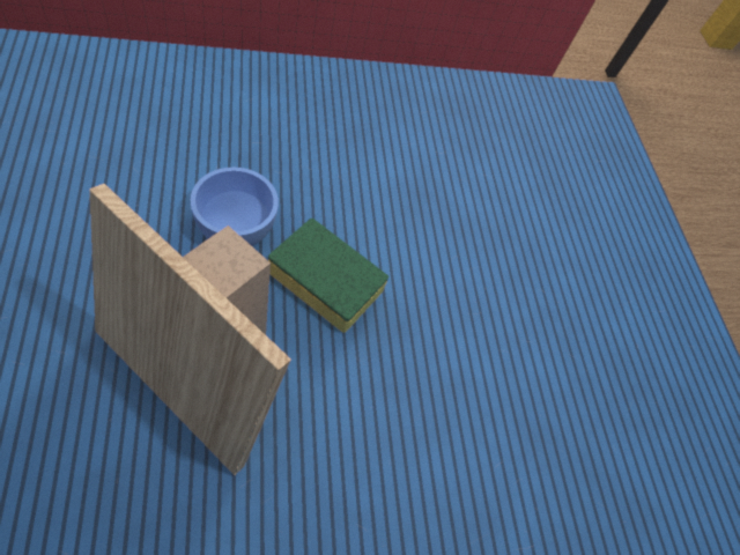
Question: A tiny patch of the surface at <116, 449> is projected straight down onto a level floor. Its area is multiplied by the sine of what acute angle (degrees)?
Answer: 90 deg.

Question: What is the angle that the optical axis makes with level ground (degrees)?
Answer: 58 deg.

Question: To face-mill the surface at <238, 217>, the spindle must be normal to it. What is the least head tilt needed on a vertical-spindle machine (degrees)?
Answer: 0 deg.

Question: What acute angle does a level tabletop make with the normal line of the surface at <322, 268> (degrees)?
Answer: 90 deg.

